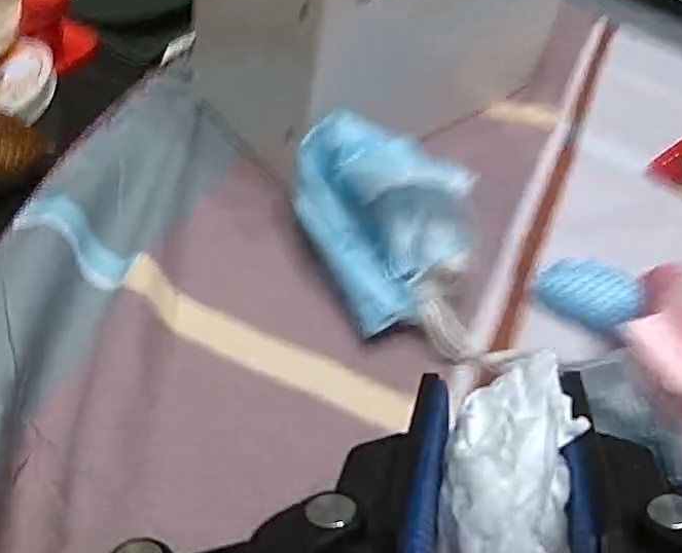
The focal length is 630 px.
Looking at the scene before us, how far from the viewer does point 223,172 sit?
28.7cm

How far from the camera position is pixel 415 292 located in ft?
0.769

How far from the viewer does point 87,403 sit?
205 mm

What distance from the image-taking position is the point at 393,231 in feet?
0.776

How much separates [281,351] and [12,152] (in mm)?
149

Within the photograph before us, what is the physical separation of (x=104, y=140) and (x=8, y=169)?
0.158 ft

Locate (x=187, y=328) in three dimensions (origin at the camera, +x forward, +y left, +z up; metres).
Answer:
(0.232, 0.058, -0.019)

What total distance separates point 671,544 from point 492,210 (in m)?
0.238

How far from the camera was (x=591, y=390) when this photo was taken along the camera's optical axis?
0.180 meters

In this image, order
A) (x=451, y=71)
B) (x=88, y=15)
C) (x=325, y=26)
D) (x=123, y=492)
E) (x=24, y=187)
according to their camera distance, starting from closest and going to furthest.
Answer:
(x=123, y=492), (x=325, y=26), (x=24, y=187), (x=451, y=71), (x=88, y=15)

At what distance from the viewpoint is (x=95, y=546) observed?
0.175 metres

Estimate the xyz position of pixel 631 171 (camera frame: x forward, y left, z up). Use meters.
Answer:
(0.326, -0.162, 0.060)

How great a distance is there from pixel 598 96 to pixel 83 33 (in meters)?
0.331

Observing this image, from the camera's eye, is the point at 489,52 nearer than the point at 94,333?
No

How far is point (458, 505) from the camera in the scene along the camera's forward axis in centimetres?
9.2

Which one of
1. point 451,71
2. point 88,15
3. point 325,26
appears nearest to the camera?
point 325,26

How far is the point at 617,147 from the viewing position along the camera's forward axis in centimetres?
34.0

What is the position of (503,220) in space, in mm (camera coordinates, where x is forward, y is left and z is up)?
(288, -76, 26)

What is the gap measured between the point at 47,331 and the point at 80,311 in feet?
0.056

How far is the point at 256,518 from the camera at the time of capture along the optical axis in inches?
7.47

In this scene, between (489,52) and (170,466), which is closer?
(170,466)

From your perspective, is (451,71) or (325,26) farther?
(451,71)

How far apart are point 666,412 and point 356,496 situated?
5.02 inches
